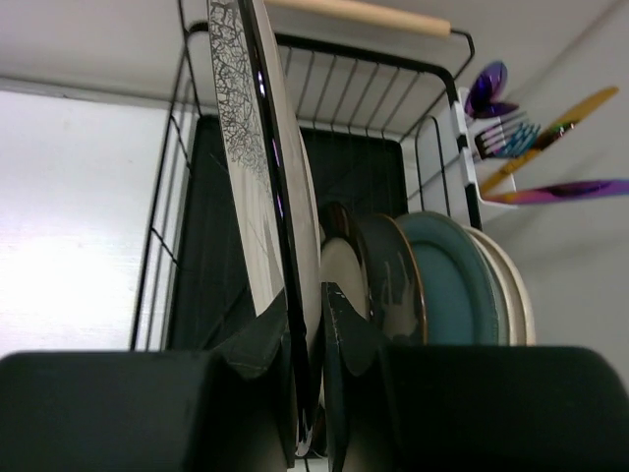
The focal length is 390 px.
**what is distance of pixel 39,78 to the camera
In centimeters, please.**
53.5

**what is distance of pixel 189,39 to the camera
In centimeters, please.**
39.5

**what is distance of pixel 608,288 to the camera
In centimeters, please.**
41.6

